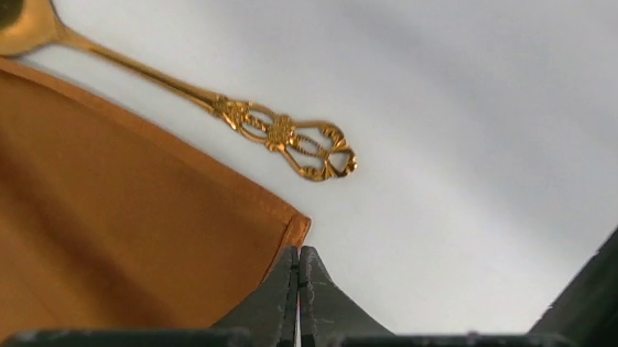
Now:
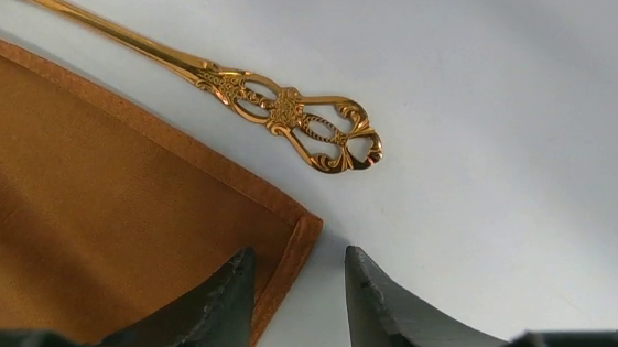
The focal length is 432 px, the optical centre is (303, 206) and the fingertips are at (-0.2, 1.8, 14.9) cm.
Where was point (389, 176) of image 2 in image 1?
[362, 182]
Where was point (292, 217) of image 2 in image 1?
[286, 217]
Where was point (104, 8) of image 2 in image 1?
[139, 54]
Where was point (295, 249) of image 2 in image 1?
[289, 244]
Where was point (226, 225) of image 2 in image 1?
[232, 225]
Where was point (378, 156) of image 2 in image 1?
[353, 167]
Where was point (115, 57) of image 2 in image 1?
[147, 92]
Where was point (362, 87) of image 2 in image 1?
[340, 114]
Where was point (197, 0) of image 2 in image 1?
[212, 47]
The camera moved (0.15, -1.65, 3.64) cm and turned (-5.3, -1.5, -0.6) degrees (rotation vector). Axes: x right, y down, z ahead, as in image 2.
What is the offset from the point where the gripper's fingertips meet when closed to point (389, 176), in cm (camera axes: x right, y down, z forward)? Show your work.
In image 1: (362, 182)
Lens distortion: small
Without the rotation = (362, 182) rotated by (5.3, 1.5, 0.6) degrees = (375, 142)
Parallax in y = 142 - 176 = -34 px
Pixels from centre = 142 - 206 = -64 px
Depth = (focal length * move down - pixels from centre * move ahead) / parallax = (432 * (-1.65) - (-64) * 3.64) / (-34) = (-712.8 - (-232.96)) / (-34) = -479.84 / (-34) = 14.1 cm
Right of the camera = (x - centre x) * depth / focal length = (389 - 303) * 14.1 / 432 = 2.8 cm
Down from the camera = (y - centre y) * depth / focal length = (176 - 206) * 14.1 / 432 = -1.0 cm
Offset = (right, down, depth) - fingertips = (2.8, -1.0, 14.1) - (-0.2, 1.8, 14.9) = (3.0, -2.8, -0.8) cm
Would closing now pinch that exact spot? no
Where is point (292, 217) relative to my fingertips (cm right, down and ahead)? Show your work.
In image 1: (286, 217)
Lens distortion: small
Without the rotation = (286, 217) rotated by (5.3, 1.5, 0.6) degrees = (297, 177)
Parallax in y = 177 - 217 = -40 px
Pixels from centre = 177 - 206 = -29 px
Depth = (focal length * move down - pixels from centre * move ahead) / parallax = (432 * (-1.65) - (-29) * 3.64) / (-40) = (-712.8 - (-105.56)) / (-40) = -607.24 / (-40) = 15.2 cm
Right of the camera = (x - centre x) * depth / focal length = (292 - 303) * 15.2 / 432 = -0.4 cm
Down from the camera = (y - centre y) * depth / focal length = (217 - 206) * 15.2 / 432 = 0.4 cm
Offset = (right, down, depth) - fingertips = (-0.4, 0.4, 15.2) - (-0.2, 1.8, 14.9) = (-0.2, -1.4, 0.3) cm
Would closing now pinch that exact spot? maybe
